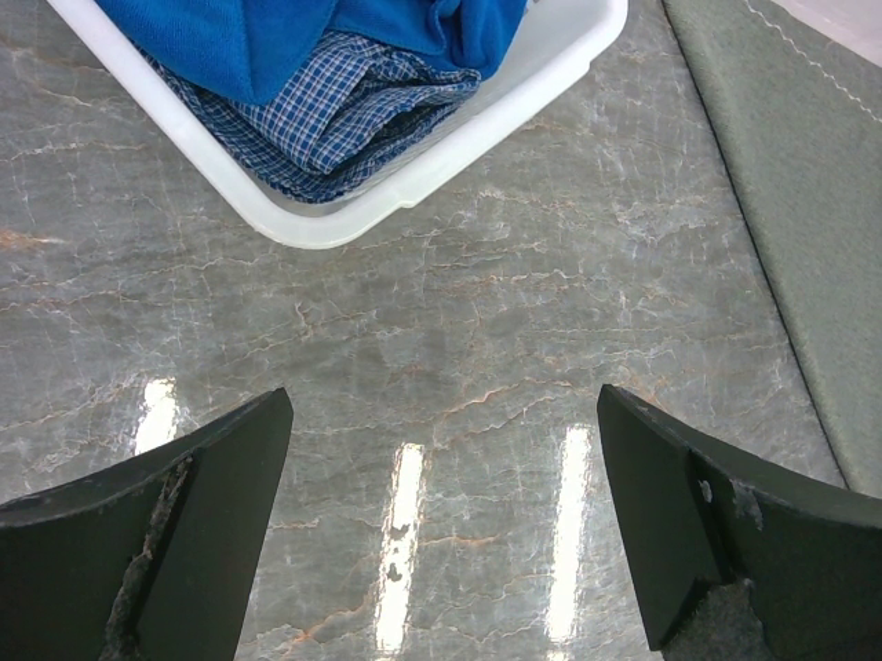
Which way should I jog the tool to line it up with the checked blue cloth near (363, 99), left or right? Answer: Left.
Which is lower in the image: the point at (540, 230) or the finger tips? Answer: The finger tips.
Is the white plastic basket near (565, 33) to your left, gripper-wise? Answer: No.
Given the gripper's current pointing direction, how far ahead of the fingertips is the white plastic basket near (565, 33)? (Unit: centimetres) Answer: About 26.1 centimetres.
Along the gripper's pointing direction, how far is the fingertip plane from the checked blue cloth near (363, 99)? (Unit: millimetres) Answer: About 202 millimetres.
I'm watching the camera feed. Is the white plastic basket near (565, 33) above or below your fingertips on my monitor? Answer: Above.
